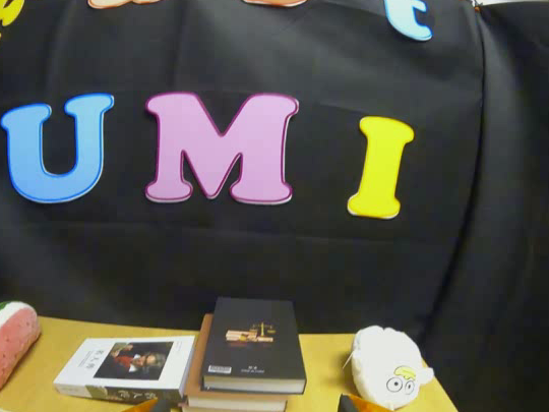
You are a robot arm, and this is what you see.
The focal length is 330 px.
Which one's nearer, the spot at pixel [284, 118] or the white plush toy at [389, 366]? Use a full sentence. Weighing the spot at pixel [284, 118] against the white plush toy at [389, 366] for camera distance, the nearer is the white plush toy at [389, 366].
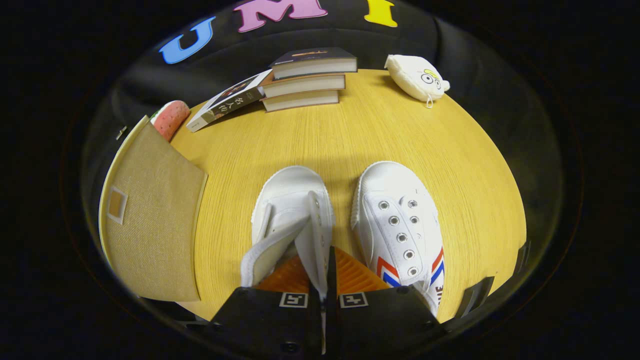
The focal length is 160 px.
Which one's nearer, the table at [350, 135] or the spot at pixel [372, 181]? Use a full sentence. Weighing the table at [350, 135] against the spot at pixel [372, 181] for camera distance, the nearer is the spot at pixel [372, 181].
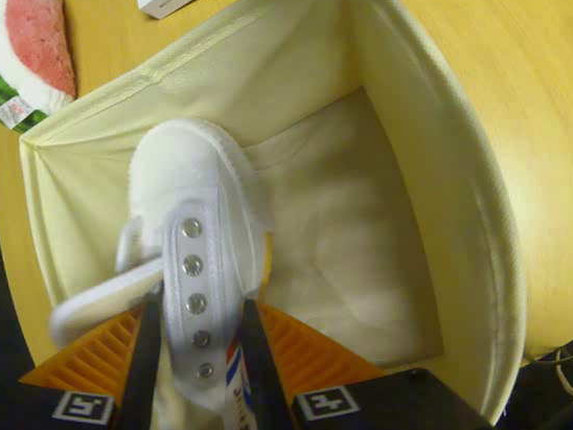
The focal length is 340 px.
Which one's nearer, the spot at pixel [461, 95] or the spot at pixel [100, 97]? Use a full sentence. Weighing the spot at pixel [461, 95] against the spot at pixel [100, 97] for camera distance, the nearer is the spot at pixel [461, 95].
